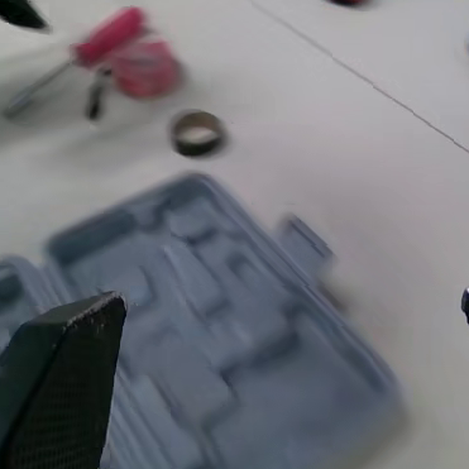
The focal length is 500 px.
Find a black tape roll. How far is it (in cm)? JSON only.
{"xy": [191, 146], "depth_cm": 38.0}
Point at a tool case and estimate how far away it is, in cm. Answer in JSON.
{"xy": [247, 384], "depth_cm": 26.2}
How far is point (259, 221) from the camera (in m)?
0.333
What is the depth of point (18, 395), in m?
0.062
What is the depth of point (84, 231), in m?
0.313
